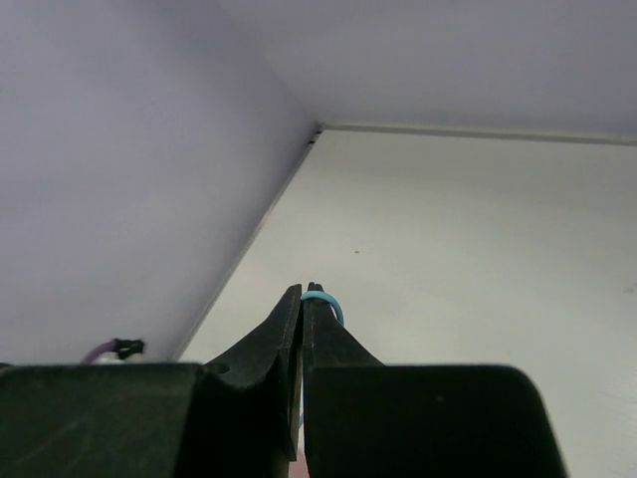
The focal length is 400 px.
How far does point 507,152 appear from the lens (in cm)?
59.0

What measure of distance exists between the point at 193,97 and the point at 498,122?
0.552 meters

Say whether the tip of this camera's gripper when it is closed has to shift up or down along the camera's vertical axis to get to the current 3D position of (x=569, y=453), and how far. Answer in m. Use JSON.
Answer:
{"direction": "down", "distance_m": 0.186}

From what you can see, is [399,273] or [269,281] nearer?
[399,273]

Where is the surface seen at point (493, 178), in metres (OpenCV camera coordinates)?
(0.257, -0.094, 0.582)

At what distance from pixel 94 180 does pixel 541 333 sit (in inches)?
28.56

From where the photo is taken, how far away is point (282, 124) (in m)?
0.899

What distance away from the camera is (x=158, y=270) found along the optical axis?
803 millimetres

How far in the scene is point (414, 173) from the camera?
0.678 metres

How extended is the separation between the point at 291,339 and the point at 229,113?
0.798 meters

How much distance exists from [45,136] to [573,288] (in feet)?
2.583

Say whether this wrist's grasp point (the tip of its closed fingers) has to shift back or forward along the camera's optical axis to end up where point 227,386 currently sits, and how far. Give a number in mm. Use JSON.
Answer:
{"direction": "back", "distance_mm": 108}

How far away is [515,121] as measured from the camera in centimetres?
59.0

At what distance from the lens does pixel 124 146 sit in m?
0.704

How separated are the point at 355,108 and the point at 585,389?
616 millimetres

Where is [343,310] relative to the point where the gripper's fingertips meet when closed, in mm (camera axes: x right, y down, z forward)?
(42, 88, 472)

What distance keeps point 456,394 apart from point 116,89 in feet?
2.579

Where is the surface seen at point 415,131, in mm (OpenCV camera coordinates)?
(177, -204, 730)

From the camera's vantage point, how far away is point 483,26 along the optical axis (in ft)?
1.560

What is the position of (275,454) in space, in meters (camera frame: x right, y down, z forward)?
(-0.007, 0.035, 0.064)

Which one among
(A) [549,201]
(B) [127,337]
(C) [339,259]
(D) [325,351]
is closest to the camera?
(D) [325,351]

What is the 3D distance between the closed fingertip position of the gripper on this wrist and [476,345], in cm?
39.8

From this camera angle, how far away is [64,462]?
0.029 metres

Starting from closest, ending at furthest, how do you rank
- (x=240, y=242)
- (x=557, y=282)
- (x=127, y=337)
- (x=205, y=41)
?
1. (x=557, y=282)
2. (x=205, y=41)
3. (x=127, y=337)
4. (x=240, y=242)

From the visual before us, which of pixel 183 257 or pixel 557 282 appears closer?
pixel 557 282

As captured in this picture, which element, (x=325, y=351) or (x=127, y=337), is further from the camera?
(x=127, y=337)

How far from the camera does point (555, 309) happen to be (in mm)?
447
